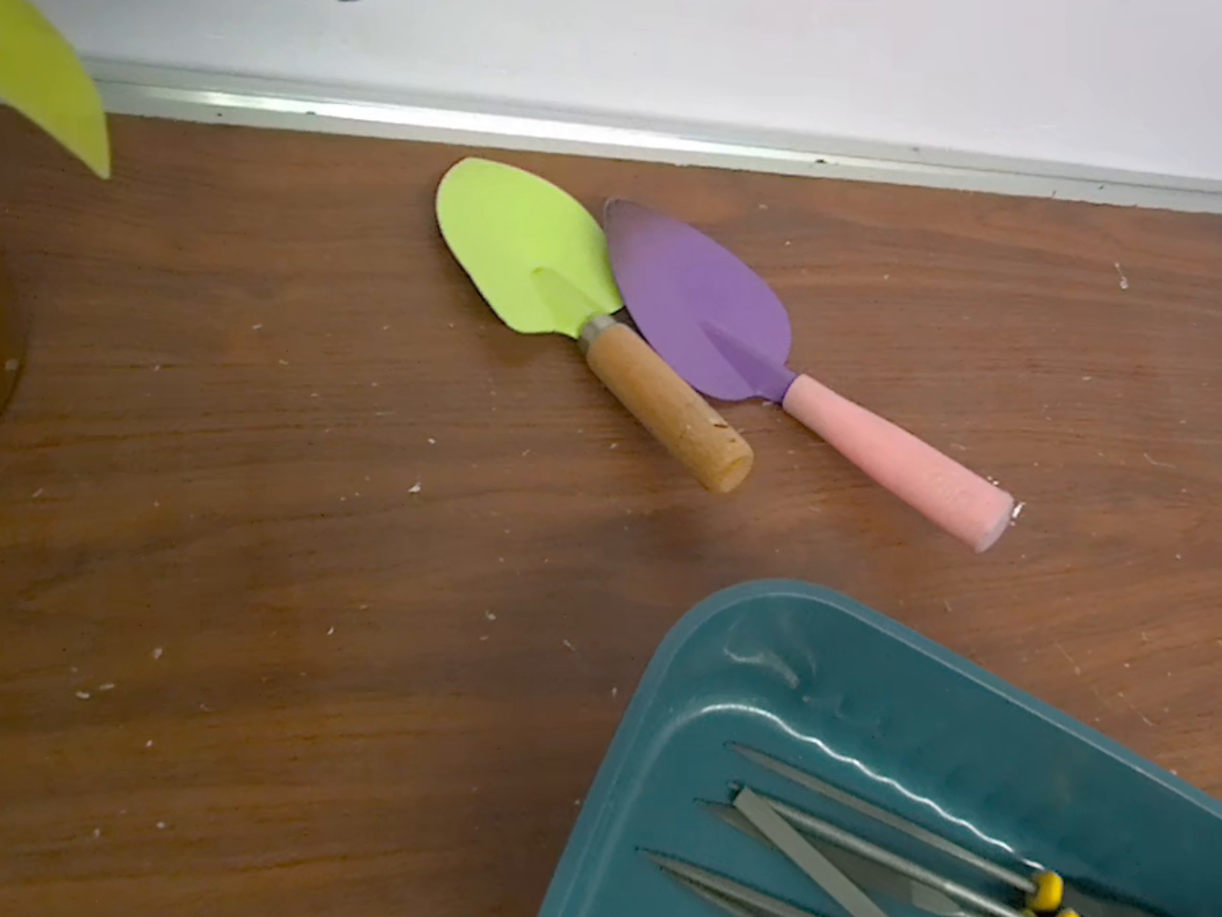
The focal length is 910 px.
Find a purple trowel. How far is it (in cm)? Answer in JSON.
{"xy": [706, 304], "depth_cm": 40.6}
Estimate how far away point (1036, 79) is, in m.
0.515
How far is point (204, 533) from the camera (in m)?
0.298
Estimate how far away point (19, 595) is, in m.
0.271
